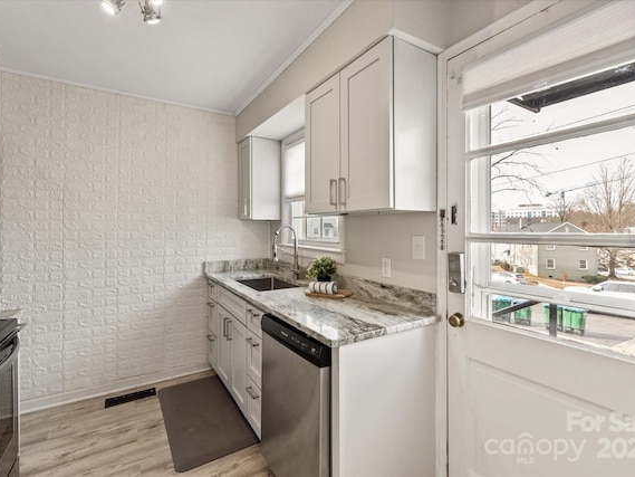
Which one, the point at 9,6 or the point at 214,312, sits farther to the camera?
the point at 214,312

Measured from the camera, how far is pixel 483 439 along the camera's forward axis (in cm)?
145

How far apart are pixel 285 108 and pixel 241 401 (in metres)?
2.11

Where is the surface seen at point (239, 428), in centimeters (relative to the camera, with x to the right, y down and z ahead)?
(-53, 129, 224)

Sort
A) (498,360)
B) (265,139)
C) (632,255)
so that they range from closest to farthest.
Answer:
(632,255) < (498,360) < (265,139)

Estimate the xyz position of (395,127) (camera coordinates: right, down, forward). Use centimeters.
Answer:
(36, -51, 150)

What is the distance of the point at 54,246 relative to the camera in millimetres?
2633

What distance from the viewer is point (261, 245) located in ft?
11.6

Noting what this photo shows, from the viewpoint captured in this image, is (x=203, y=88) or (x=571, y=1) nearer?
(x=571, y=1)

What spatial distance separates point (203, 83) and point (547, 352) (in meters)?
2.85

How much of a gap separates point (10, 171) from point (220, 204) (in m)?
1.55

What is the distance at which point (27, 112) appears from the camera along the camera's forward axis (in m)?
2.55

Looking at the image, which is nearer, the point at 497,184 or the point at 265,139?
the point at 497,184

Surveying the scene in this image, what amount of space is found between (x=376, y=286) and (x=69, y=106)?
2.79m

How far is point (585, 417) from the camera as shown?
114 centimetres

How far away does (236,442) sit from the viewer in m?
2.09

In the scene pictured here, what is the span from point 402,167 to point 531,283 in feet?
2.40

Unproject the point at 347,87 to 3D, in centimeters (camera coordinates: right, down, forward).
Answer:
(16, -80, 175)

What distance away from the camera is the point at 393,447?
58.4 inches

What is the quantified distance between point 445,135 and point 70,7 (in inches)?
82.0

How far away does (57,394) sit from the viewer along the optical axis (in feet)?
8.64

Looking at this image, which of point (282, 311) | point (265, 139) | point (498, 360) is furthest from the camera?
point (265, 139)

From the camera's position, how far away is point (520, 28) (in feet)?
4.26
